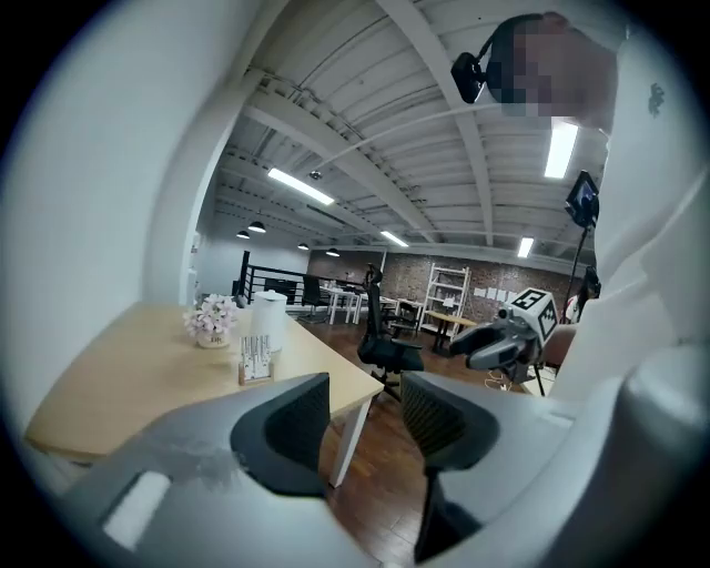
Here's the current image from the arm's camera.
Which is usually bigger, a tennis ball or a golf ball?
A tennis ball.
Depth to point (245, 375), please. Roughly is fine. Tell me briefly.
It's 0.4 m away.
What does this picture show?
It is a wide fisheye view of an office-like room, with gripper jaws in the foreground, a table with a few items on it, a black office chair, and a person at the right side.
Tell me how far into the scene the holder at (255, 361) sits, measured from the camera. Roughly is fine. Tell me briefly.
Depth: 0.4 m.
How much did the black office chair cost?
The photo doesn't show what the chair cost, so I can't tell.
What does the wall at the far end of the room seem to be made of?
It seems to be made of brick.
